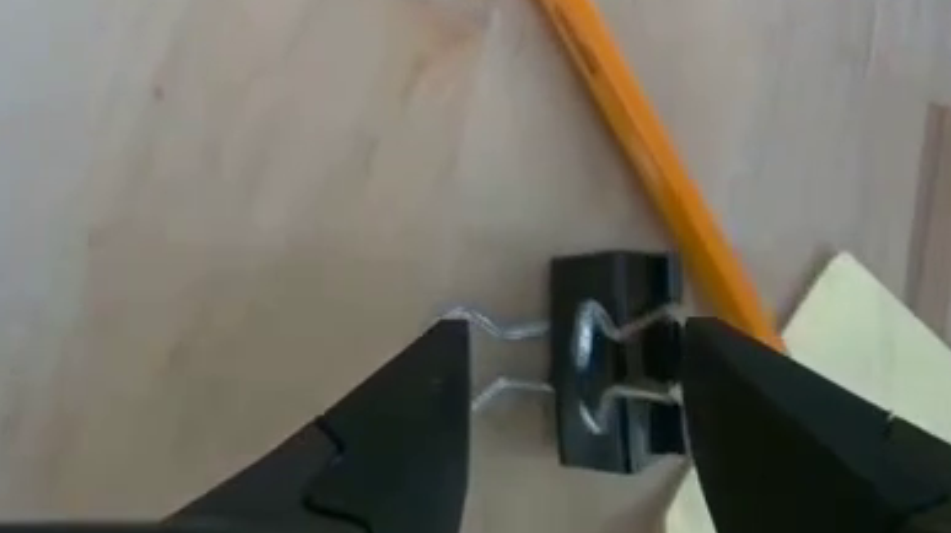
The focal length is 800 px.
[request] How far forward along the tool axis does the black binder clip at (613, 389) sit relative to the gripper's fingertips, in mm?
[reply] 8 millimetres.
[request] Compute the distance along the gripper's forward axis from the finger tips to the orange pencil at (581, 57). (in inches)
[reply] 1.6 inches.
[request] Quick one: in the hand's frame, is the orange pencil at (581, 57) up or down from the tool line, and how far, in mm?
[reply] 34 millimetres up.
